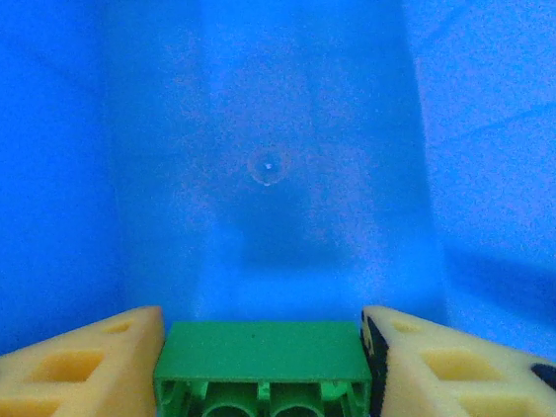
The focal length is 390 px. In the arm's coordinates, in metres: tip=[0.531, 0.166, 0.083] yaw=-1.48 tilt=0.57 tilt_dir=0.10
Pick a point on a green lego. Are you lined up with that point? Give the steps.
Green lego: pixel (262, 366)
Going straight down, the gripper lands at: (261, 327)
Offset right in the image ≈ 0.001 m
Offset up in the image ≈ -0.004 m
Image right, in the arm's axes = (cos(yaw), sin(yaw)) = (cos(-1.48), sin(-1.48)) = (0.091, -0.996)
Image up, in the arm's axes = (-sin(yaw), cos(yaw)) = (0.996, 0.091)
Move = offset right × image right + offset up × image up = 0.001 × (0.091, -0.996) + (-0.004) × (0.996, 0.091) = (-0.004, -0.001) m
Target = tip + move = (0.531, 0.166) + (-0.004, -0.001) = (0.527, 0.165) m
Length of the move = √((-0.004)² + (-0.001)²) = 0.004 m
Lined up (within 0.02 m)? 0.004 < 0.02, so yes
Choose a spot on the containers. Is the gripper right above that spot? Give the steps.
Containers: pixel (270, 92)
Going straight down, the gripper lands at: (261, 327)
Offset right in the image ≈ 0.005 m
Offset up in the image ≈ 0.078 m
Image right, in the arm's axes = (cos(yaw), sin(yaw)) = (cos(-1.48), sin(-1.48)) = (0.091, -0.996)
Image up, in the arm's axes = (-sin(yaw), cos(yaw)) = (0.996, 0.091)
Move = offset right × image right + offset up × image up = 0.005 × (0.091, -0.996) + 0.078 × (0.996, 0.091) = (0.078, 0.002) m
Target = tip + move = (0.531, 0.166) + (0.078, 0.002) = (0.609, 0.168) m
Length of the move = √(0.078² + 0.002²) = 0.078 m
Lined up (within 0.02 m)? 0.078 ≥ 0.02, so no
